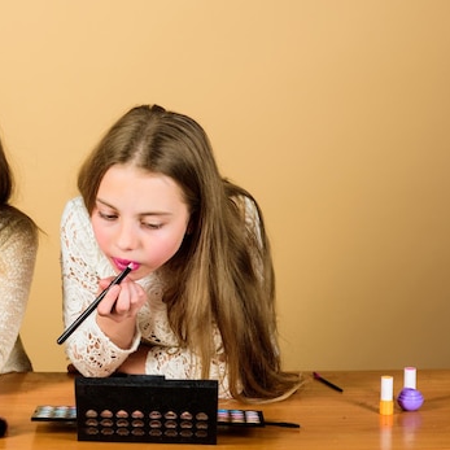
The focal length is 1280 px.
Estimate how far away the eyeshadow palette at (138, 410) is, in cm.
200.4
